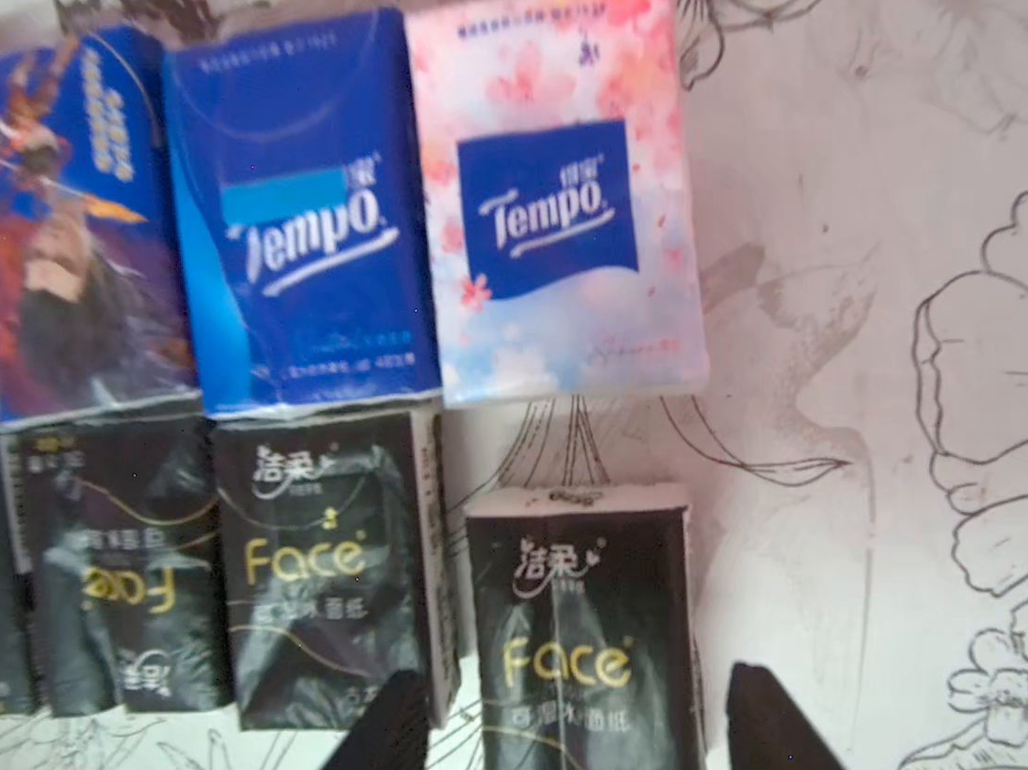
### A crop window starts centred on the image; to move it farther from the pack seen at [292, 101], should it slide left or right?
Right

### If the pack and the black tissue packet seen at [578, 556] exchange spots in this image, where does the black tissue packet seen at [578, 556] sit relative to the pack, left or right?
Left

